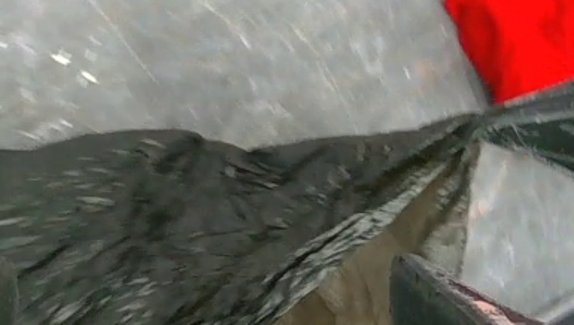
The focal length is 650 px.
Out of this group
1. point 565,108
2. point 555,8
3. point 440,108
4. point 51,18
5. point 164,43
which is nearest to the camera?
point 565,108

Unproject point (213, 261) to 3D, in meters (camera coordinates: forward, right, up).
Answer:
(0.327, -0.038, -0.051)

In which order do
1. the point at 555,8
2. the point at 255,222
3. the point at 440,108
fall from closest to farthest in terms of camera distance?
the point at 255,222, the point at 440,108, the point at 555,8

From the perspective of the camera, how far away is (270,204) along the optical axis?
1.135ft

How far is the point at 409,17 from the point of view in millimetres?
658

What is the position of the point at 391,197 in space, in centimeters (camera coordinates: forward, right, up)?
(31.6, 4.9, -1.7)

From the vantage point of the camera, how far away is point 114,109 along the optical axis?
1.610 feet

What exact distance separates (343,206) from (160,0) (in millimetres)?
292

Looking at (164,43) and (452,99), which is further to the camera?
(452,99)

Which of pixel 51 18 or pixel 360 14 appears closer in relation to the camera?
pixel 51 18

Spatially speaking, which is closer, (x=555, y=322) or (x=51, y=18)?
(x=51, y=18)

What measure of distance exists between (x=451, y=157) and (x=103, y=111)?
27.6cm

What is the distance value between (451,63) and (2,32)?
1.412 ft

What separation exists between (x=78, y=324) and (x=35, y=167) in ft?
0.333

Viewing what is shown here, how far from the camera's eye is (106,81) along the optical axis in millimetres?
492

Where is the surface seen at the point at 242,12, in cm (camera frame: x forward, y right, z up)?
(56.5, -4.0, 13.0)

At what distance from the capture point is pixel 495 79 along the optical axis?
0.664m

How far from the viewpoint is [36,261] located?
0.310 m

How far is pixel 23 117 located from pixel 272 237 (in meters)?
0.236

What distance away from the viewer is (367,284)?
0.547 meters

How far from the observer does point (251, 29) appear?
1.859 feet

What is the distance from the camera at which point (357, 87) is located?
24.02 inches

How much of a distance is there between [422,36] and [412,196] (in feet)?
1.238
